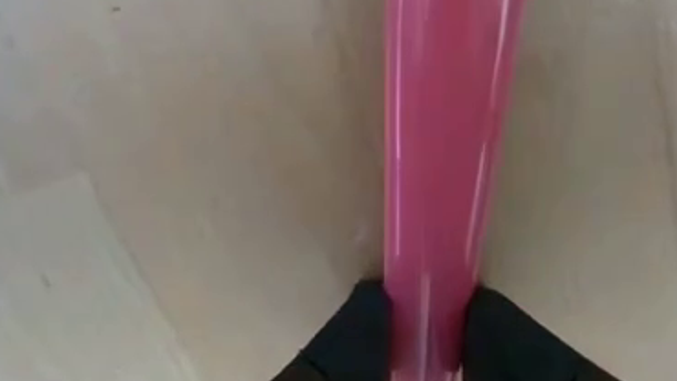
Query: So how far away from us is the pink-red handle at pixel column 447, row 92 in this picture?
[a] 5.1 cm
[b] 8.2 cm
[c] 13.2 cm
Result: b
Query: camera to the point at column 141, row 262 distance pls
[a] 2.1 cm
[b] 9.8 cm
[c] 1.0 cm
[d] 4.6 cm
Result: b
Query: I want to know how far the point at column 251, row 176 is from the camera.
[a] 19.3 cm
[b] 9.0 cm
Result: b
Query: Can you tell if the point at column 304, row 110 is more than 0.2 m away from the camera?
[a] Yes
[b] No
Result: b
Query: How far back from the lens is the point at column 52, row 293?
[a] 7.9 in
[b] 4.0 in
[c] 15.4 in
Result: b
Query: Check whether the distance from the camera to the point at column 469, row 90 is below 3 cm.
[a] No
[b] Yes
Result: a
